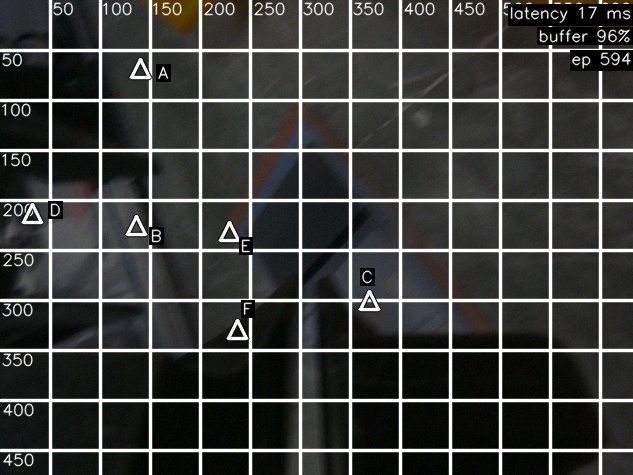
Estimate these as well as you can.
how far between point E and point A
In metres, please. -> 0.182 m
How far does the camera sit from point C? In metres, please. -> 0.195 m
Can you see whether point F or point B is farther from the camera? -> point B
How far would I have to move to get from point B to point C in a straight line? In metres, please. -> 0.294 m
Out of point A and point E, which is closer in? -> point E
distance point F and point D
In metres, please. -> 0.831 m
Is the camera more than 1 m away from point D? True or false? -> false
